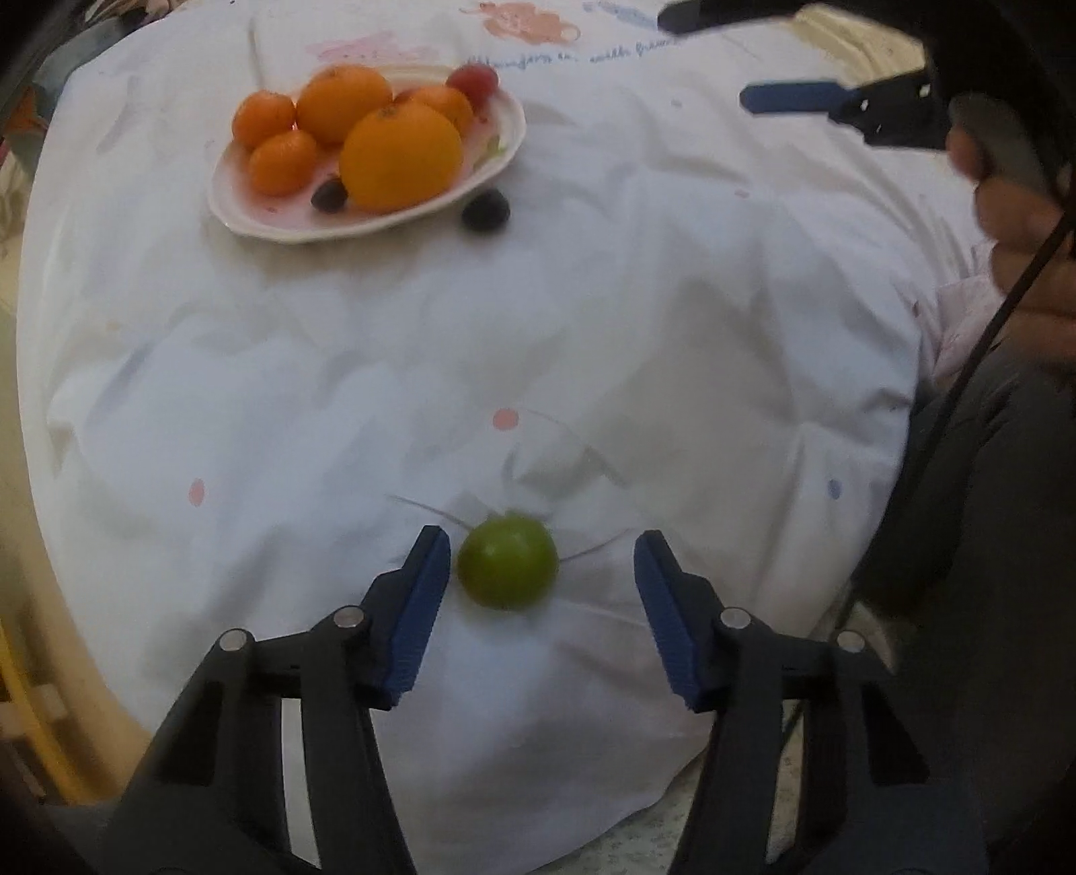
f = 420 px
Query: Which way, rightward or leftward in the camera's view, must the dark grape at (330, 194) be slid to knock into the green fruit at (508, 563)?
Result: rightward
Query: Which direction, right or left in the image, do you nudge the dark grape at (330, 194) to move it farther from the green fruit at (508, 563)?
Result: left
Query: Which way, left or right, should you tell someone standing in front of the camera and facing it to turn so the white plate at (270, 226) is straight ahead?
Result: right
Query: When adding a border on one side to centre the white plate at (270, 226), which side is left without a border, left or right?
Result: right
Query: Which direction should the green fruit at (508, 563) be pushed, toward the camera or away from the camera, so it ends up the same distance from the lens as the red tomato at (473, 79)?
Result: away from the camera
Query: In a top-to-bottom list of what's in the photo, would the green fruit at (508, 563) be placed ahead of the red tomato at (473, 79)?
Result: no
